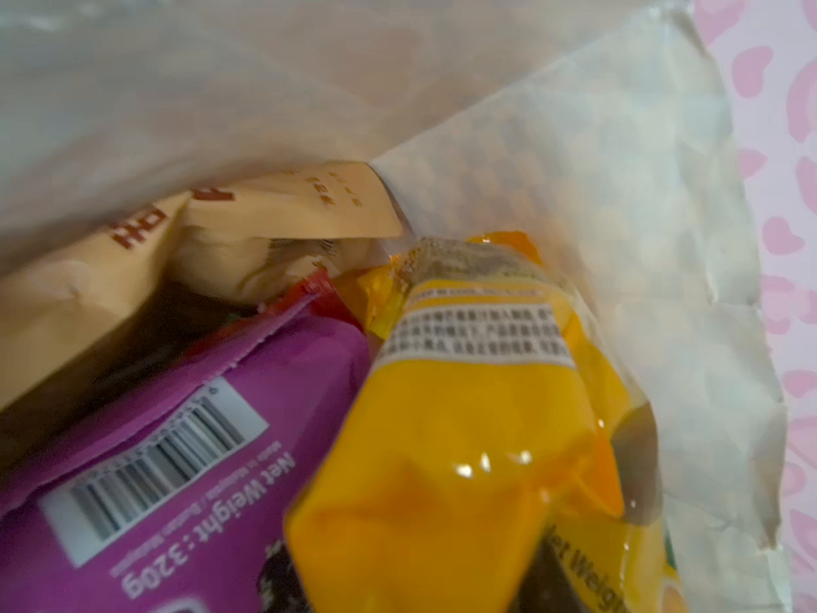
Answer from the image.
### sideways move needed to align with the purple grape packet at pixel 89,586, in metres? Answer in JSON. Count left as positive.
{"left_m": 0.076}

